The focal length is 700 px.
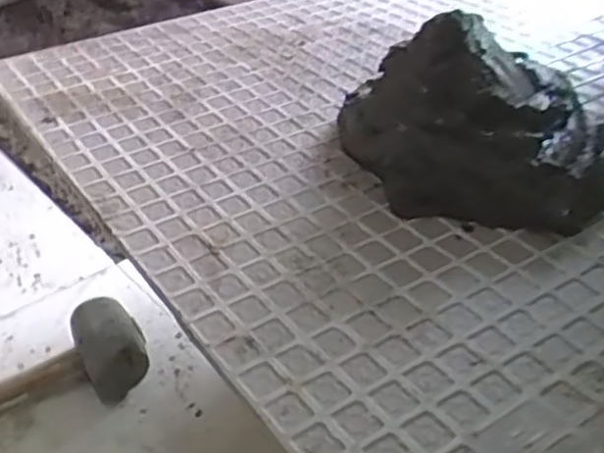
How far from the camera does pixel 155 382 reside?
854 mm

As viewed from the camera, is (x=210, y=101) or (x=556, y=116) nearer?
(x=556, y=116)

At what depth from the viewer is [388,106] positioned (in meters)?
0.635

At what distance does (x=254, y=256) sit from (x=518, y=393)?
0.204 metres

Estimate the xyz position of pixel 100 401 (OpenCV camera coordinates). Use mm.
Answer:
(-245, 213, 836)

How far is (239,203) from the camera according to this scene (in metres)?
0.578

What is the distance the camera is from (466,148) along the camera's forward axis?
22.14 inches

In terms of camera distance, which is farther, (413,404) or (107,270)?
(107,270)

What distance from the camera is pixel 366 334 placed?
0.459 m

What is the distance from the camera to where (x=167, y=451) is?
776 millimetres

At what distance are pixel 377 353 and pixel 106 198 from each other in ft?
0.886

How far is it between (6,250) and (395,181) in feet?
2.346

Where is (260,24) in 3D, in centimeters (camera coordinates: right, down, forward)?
(-5.4, -26.2, 90.5)

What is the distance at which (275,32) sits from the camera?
88.0 centimetres

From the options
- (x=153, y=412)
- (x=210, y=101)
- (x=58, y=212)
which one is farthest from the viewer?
(x=58, y=212)

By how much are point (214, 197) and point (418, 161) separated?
17.1 centimetres

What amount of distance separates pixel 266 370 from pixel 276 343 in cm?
2.3

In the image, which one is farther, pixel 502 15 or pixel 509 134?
pixel 502 15

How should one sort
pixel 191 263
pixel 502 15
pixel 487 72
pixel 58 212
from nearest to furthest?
1. pixel 191 263
2. pixel 487 72
3. pixel 502 15
4. pixel 58 212

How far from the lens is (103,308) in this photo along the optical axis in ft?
2.788

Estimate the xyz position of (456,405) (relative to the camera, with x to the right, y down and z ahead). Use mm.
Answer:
(90, 105, 417)

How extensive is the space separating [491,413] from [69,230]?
2.719 ft

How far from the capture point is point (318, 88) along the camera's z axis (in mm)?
749
